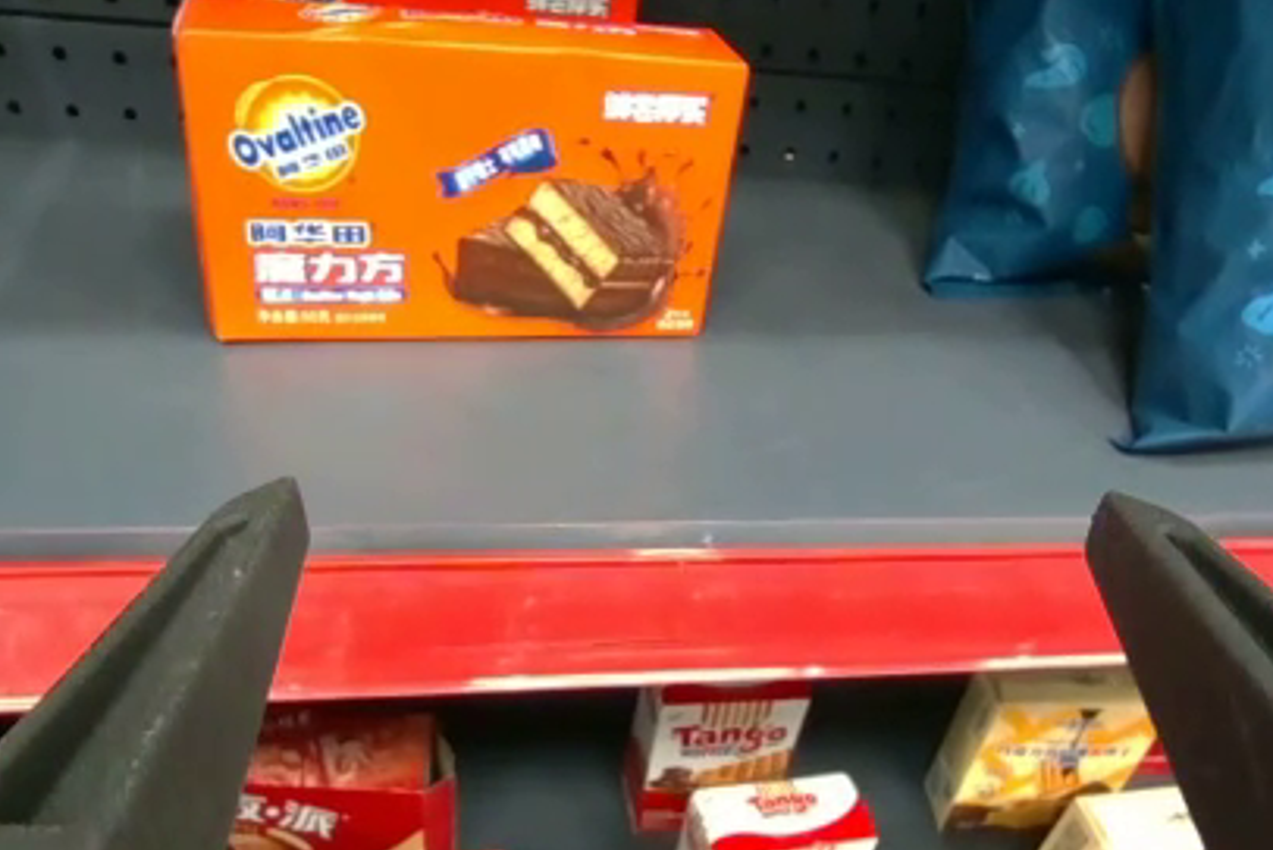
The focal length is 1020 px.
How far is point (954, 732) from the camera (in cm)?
67.8
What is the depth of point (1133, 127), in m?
0.408
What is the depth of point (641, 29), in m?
0.331
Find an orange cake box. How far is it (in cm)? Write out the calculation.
Pixel: (465, 167)
Endpoints: (189, 169), (732, 169)
Apparent size = 732 - 189 = 543 px
Actual size ~ 17.3 cm
Depth = focal length * actual size / apparent size = 1020 * 17.3 / 543 = 32.5 cm
